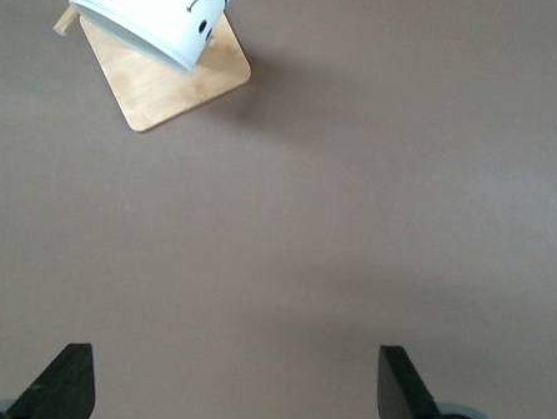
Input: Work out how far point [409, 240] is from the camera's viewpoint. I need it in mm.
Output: 591 millimetres.
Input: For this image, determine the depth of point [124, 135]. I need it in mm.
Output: 577 millimetres.
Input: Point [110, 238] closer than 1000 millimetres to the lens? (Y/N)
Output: Y.
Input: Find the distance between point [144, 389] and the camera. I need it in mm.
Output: 590 millimetres.
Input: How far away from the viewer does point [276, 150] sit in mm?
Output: 582 millimetres.
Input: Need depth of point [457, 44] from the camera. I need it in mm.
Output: 582 millimetres.
